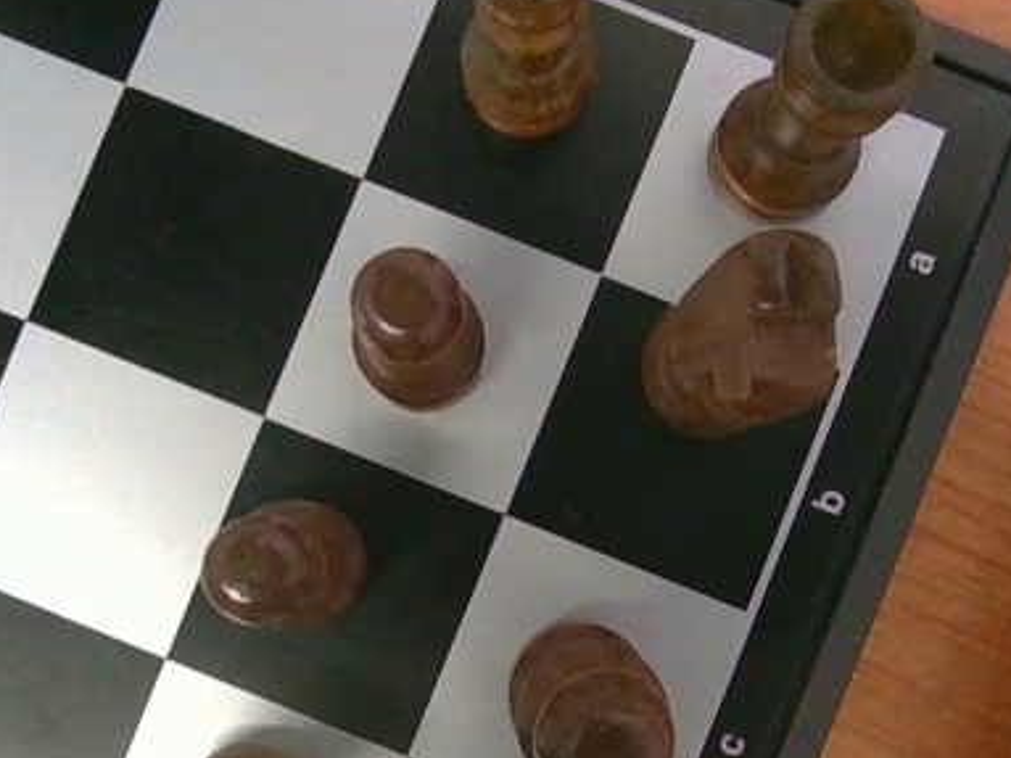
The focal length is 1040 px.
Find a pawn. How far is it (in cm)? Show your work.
Position in the image: (526, 56)
Edge pixels: (471, 22), (587, 22)
Span in the image = 587 - 471 = 116 px
Real span ~ 1.2 cm
Depth = focal length * real span / span in the image = 1040 * 1.2 / 116 = 10.8 cm
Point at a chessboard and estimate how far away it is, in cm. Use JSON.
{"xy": [32, 167], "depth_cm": 12.6}
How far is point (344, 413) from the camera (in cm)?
12.6
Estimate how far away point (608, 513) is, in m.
0.126
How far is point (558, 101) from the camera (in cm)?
12.0
